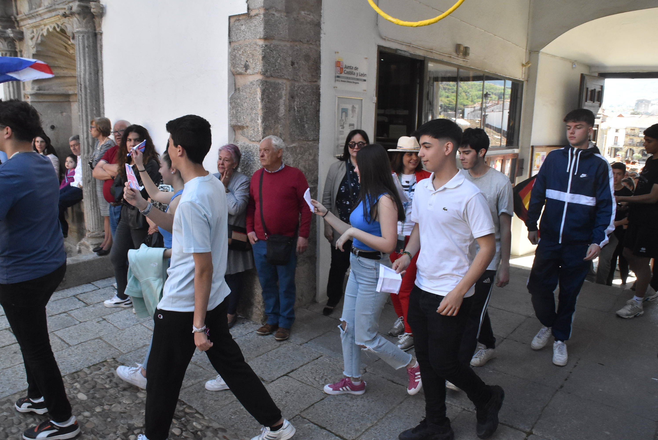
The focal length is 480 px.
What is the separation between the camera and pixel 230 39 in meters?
4.28

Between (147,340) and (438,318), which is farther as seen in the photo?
(147,340)

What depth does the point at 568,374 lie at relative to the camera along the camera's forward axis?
357cm

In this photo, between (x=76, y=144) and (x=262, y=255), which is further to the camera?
(x=76, y=144)

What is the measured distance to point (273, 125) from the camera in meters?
4.21

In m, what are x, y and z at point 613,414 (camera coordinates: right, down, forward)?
(1.79, 1.23, 3.04)

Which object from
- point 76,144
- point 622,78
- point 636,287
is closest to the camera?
point 636,287

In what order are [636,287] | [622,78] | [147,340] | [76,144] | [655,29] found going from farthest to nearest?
[622,78], [655,29], [76,144], [636,287], [147,340]

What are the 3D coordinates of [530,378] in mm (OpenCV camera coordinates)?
(1463, 1151, 3490)

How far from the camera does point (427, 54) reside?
5.99 meters

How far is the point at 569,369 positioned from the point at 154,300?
3.06 meters

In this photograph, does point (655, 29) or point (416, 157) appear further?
point (655, 29)

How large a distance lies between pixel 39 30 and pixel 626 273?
8.94 metres

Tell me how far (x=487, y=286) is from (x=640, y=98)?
17591 millimetres

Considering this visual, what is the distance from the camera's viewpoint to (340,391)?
3.20m

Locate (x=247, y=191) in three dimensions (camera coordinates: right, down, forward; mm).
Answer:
(-711, -247, 4184)

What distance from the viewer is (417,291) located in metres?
2.60

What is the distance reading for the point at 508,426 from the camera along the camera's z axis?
288 centimetres

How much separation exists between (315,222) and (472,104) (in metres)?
4.23

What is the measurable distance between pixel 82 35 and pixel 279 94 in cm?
322

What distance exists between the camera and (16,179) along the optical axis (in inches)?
93.0

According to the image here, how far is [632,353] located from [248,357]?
10.3 ft

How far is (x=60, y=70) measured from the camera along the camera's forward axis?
7.67 m
